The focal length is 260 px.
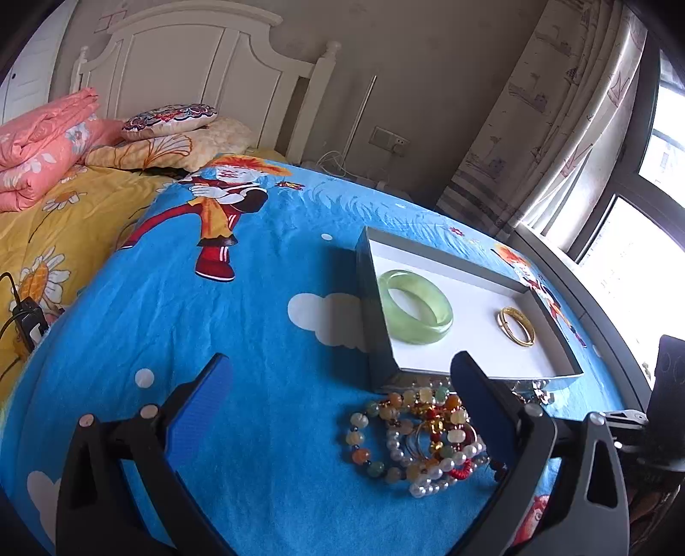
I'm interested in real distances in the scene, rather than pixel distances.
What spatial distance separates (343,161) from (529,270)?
824mm

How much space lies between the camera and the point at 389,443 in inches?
5.19

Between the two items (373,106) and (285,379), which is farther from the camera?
(373,106)

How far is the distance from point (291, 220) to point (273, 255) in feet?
0.245

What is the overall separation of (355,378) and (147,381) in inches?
5.09

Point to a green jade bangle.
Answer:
[414,306]

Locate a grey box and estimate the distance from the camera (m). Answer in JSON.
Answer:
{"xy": [555, 380], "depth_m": 0.188}

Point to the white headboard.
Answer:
(193, 64)

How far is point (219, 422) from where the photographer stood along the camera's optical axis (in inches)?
4.43

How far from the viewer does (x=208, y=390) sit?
0.083 metres

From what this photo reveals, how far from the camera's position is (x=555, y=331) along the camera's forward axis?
272mm

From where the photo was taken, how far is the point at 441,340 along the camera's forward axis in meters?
0.217

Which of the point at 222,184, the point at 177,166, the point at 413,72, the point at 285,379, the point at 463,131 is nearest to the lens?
the point at 285,379

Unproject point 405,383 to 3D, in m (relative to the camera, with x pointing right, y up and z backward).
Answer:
(0.039, -0.062, -0.150)

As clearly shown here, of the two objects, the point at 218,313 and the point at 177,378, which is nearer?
the point at 177,378

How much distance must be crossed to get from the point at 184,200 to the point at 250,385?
8.98 inches

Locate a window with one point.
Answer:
[634, 240]

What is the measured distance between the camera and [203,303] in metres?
0.166

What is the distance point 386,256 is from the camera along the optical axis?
0.284 metres

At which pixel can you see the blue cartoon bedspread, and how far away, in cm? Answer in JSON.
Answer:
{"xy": [214, 342], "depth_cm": 14.7}

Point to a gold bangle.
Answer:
(516,326)

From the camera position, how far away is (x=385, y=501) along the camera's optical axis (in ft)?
0.343

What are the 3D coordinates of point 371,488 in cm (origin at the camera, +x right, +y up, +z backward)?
(1.6, -11.1, -10.9)
